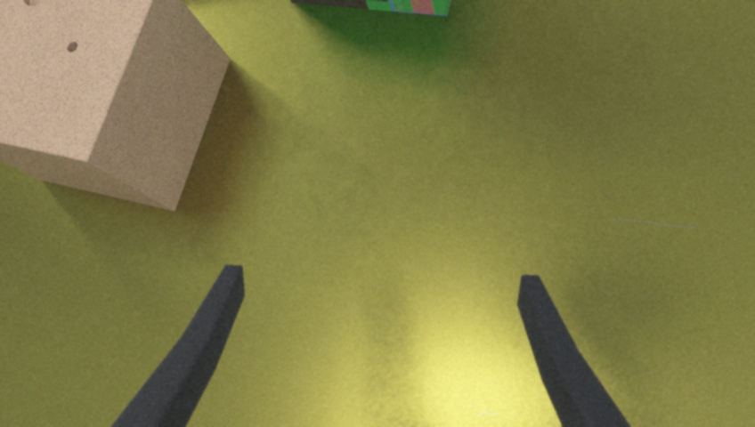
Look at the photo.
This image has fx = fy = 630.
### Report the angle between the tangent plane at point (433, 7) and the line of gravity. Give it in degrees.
0

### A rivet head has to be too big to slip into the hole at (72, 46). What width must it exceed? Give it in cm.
0.6

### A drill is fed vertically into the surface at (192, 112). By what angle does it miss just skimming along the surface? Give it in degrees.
0

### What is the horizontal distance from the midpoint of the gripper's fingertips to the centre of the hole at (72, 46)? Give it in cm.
21.2

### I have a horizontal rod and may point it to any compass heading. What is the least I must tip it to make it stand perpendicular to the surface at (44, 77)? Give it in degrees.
90

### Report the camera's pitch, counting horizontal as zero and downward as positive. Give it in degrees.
69

